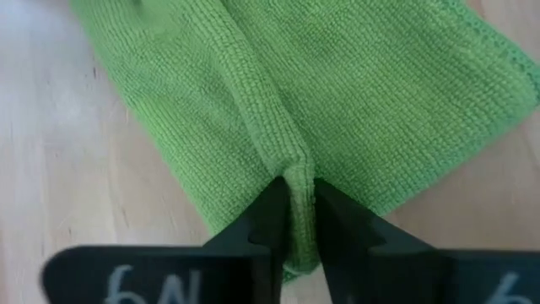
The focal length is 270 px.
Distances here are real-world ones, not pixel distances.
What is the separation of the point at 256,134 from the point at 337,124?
3.2cm

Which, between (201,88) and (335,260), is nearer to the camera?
(335,260)

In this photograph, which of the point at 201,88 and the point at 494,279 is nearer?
the point at 494,279

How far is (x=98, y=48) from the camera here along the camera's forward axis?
0.483 feet

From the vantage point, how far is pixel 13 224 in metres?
0.167

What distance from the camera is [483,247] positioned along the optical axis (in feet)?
0.305

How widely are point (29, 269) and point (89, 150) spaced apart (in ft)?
0.270

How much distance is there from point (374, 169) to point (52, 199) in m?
0.175

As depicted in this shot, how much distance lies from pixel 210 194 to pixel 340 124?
0.203 feet

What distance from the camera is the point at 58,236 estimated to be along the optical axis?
6.09 inches

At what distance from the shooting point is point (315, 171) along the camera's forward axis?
109 millimetres

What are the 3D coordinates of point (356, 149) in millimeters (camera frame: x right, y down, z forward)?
(33, -1, 105)

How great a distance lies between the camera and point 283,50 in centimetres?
11.9

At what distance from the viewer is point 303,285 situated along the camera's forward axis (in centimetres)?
11.0

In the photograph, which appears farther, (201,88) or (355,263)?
(201,88)

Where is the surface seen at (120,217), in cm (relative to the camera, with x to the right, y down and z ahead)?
(-7.7, 3.4, 14.2)

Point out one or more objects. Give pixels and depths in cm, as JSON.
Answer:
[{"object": "green towel", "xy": [297, 172], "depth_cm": 10.1}]

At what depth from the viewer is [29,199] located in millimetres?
164
